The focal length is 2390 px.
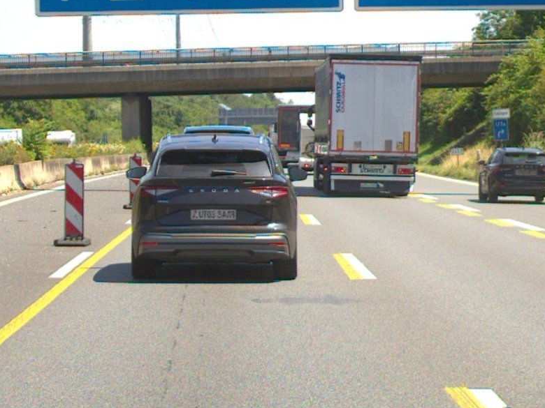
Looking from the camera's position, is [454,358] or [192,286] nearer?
[454,358]

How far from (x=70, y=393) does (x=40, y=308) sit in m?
7.20

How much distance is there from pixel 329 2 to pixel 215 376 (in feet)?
188

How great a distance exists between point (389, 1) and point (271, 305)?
167ft

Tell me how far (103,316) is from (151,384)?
19.6ft

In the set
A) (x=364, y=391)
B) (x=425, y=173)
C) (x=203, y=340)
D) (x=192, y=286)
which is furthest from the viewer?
(x=425, y=173)

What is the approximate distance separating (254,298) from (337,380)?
768cm

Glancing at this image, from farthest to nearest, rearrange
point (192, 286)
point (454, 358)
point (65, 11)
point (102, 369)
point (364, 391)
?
point (65, 11) → point (192, 286) → point (454, 358) → point (102, 369) → point (364, 391)

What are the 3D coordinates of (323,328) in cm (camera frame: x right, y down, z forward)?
(41, 101, 1952)

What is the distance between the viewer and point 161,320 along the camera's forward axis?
66.2 feet

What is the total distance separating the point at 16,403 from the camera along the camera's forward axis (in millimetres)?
14052

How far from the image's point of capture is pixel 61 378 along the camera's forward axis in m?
15.4

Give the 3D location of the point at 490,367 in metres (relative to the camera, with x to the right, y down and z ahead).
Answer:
(1.48, 1.11, 16.26)

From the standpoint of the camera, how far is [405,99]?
66.8 m

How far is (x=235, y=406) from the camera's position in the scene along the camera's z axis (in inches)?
542

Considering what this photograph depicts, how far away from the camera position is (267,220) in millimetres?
24995

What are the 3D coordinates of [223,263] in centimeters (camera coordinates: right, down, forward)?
(-53, 63, 2555)

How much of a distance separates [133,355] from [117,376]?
5.95 ft

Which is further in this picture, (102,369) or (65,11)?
(65,11)

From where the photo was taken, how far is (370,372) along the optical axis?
51.9ft

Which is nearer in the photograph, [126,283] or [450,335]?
[450,335]

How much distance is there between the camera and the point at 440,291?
2436cm

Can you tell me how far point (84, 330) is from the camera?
19258 mm
